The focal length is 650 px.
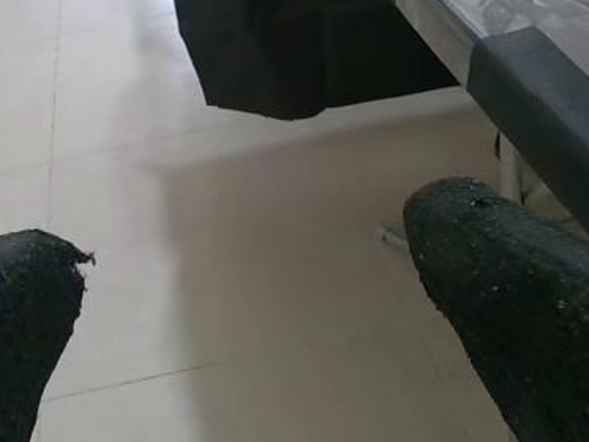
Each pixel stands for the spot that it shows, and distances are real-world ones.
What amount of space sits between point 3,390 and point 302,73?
941 millimetres

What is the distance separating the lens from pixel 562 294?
0.069 metres

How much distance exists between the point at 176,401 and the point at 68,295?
85.8cm

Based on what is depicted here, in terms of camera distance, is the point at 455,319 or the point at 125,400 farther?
the point at 125,400

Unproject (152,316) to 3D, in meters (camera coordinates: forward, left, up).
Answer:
(1.011, 0.221, -0.149)

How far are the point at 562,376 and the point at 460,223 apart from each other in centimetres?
2.5

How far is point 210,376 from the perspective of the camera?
0.934 m

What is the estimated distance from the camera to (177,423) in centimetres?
88.7

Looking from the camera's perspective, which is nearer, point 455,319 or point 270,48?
point 455,319

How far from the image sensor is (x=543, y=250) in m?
0.076

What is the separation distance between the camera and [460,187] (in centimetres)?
9.8

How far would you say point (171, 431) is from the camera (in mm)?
881

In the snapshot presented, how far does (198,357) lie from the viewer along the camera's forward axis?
0.956m

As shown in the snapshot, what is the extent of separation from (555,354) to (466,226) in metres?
0.022

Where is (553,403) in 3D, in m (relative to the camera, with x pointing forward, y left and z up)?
(0.073, -0.027, -0.019)

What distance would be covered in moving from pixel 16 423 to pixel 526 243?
0.063 m

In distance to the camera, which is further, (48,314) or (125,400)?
(125,400)

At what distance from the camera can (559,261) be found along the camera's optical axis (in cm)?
7.3

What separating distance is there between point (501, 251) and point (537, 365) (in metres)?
0.013

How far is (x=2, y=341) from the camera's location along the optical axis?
0.234ft

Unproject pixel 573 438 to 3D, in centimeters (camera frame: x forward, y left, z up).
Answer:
(7.0, -2.8, -2.2)
